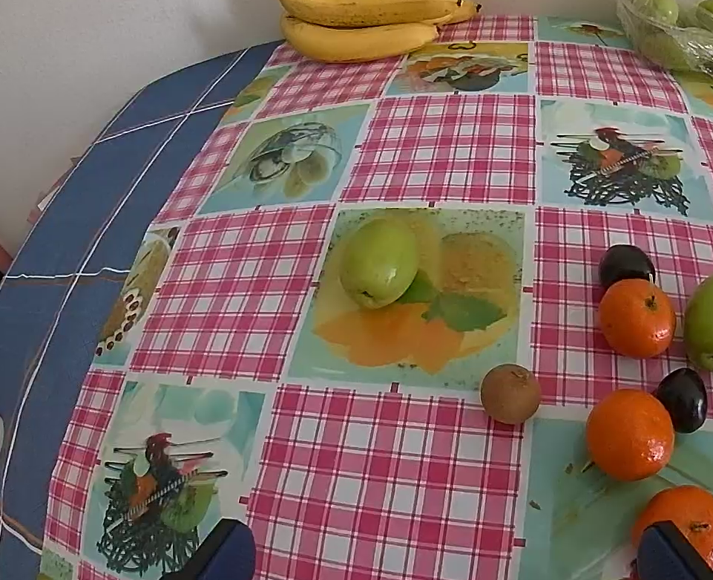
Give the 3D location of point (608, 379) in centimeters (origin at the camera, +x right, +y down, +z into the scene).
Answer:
(11.2, 3.7, 17.9)

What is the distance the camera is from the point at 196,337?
0.869 ft

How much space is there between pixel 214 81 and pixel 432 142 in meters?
0.349

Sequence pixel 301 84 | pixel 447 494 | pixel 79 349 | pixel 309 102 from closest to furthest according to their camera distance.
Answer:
1. pixel 447 494
2. pixel 79 349
3. pixel 309 102
4. pixel 301 84

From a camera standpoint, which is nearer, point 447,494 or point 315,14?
point 447,494

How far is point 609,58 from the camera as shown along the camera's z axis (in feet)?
1.113

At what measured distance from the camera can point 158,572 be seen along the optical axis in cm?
18.7

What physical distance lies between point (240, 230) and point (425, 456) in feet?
0.654

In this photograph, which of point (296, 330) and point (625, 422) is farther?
point (296, 330)

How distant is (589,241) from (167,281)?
27.1 cm

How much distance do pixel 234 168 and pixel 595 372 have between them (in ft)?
1.002

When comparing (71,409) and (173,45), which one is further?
(173,45)

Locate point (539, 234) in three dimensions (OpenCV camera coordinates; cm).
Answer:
(9.8, -3.4, 23.6)

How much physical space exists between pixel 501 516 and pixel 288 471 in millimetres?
99

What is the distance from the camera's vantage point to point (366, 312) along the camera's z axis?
0.237 metres

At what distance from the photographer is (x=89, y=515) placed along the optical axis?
0.218 metres

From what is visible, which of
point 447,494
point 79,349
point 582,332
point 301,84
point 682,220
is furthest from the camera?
point 301,84

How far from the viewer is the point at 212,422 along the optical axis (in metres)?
0.227

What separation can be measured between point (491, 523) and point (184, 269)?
0.254 m

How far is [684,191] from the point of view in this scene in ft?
0.750

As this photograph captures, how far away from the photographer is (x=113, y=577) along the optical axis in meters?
0.192

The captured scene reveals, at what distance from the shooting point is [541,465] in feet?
0.546

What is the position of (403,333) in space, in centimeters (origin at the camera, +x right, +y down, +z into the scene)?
(2.3, 2.2, 22.3)
